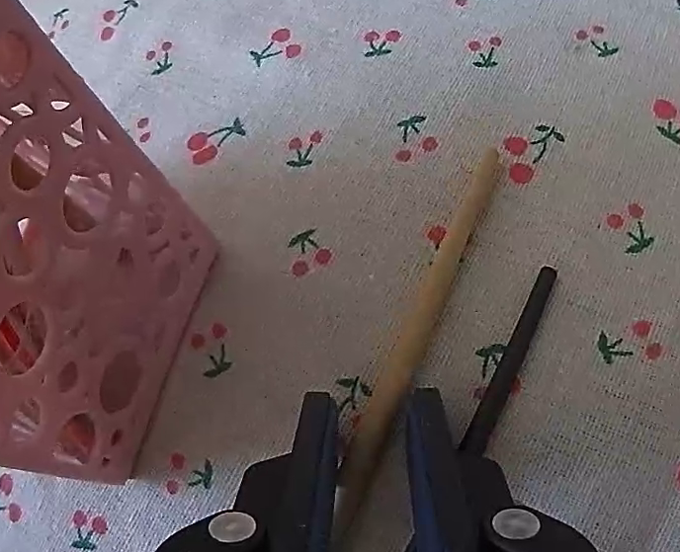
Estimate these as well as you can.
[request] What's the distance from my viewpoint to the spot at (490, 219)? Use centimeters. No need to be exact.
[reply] 14 cm
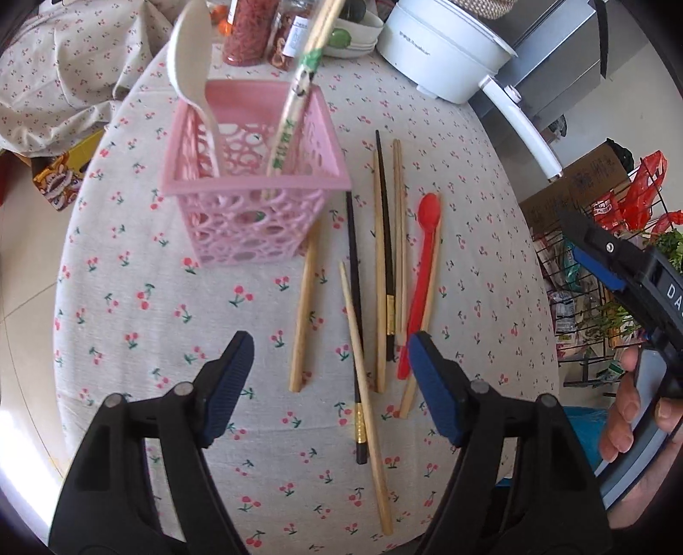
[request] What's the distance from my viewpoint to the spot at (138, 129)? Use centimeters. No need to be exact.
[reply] 17 cm
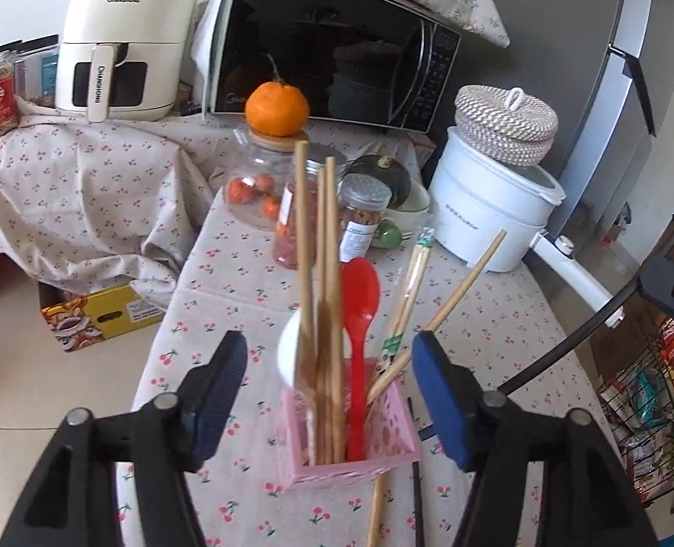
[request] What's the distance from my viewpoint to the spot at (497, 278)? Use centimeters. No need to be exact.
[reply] 51 cm
